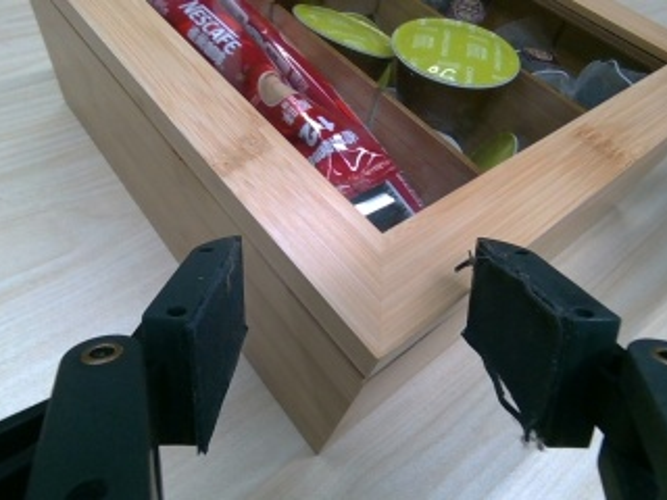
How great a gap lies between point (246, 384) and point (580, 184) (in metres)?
0.133

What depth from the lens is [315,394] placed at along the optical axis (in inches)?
5.25

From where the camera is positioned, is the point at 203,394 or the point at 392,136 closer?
the point at 203,394

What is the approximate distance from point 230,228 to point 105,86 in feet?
0.312

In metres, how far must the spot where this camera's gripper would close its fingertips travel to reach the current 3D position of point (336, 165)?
0.043

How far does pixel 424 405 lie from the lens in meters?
0.179

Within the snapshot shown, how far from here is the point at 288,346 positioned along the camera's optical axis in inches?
5.24

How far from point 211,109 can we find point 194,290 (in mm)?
74

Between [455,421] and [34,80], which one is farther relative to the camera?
[34,80]

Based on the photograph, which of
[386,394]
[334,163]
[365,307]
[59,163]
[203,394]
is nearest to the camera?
[203,394]

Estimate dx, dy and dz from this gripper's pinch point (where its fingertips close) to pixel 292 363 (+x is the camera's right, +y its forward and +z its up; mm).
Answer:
(-19, 23, -27)

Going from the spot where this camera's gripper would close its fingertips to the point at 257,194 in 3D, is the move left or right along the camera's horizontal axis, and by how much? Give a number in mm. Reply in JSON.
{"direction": "left", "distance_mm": 25}

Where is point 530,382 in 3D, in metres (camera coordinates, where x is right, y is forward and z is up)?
(0.033, 0.076, -0.022)

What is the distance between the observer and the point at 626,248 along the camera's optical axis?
0.818 ft

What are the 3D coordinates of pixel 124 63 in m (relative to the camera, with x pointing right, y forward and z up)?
(-0.065, 0.138, 0.058)

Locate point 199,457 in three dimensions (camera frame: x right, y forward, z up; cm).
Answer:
(-4.6, 15.4, -7.1)

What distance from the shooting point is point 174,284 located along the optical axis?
78 mm

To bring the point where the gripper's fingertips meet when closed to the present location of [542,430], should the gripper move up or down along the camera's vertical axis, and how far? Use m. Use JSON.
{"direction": "down", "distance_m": 0.021}

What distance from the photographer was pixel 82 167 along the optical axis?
0.221m

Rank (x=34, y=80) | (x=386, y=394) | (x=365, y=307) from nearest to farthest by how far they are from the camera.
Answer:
(x=365, y=307)
(x=386, y=394)
(x=34, y=80)

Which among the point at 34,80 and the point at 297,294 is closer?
the point at 297,294

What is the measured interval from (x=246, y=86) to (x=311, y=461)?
134 millimetres

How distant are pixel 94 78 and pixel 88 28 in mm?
28

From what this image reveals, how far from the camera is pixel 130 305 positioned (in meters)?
0.183

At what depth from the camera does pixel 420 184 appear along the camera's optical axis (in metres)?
0.168

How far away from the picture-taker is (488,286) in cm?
8.7

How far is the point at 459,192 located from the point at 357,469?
106 mm
